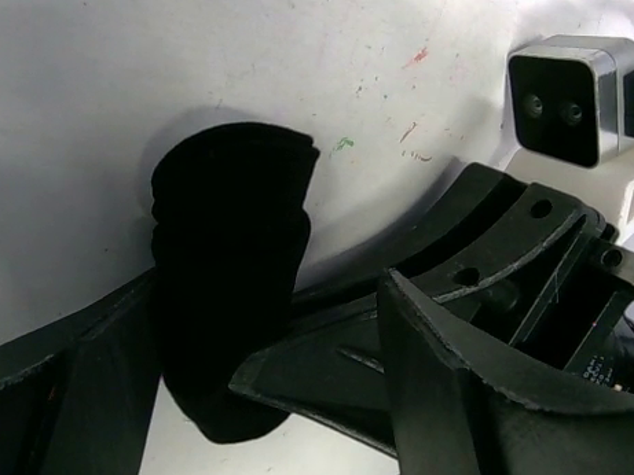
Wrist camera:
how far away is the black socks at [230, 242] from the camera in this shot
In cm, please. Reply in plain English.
The black socks at [230, 242] lies at roughly 14.2 centimeters from the camera.
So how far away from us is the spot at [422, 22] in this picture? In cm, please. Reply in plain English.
In this image, the depth of the spot at [422, 22] is roughly 16.9 centimeters.
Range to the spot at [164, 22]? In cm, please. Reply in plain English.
Seen from the camera, the spot at [164, 22] lies at a depth of 11.5 centimeters.
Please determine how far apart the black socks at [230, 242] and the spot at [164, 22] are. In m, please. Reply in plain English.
The actual distance between the black socks at [230, 242] and the spot at [164, 22] is close to 0.057 meters.
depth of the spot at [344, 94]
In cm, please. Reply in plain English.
The estimated depth of the spot at [344, 94] from the camera is 16.2 centimeters.
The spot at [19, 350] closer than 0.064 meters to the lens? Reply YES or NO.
NO
